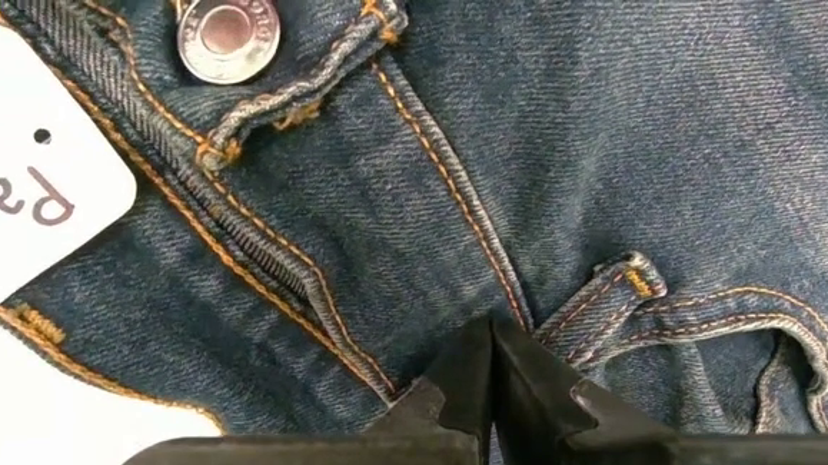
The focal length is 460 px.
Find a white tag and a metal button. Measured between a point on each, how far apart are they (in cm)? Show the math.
White tag: at (59, 186), depth ≈ 8.5 cm
Metal button: at (228, 27), depth ≈ 8.7 cm
Difference in the image plane ≈ 4.3 cm
Depth difference = 8.7 − 8.5 = 0.2 cm
Total distance = √(difference in the image plane² + depth difference²) = √(4.3² + 0.2²) = 4.3 cm
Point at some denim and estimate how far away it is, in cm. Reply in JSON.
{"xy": [592, 169], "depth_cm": 10.6}
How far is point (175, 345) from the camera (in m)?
0.100
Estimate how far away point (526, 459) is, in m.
0.073
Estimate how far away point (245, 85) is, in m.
0.090
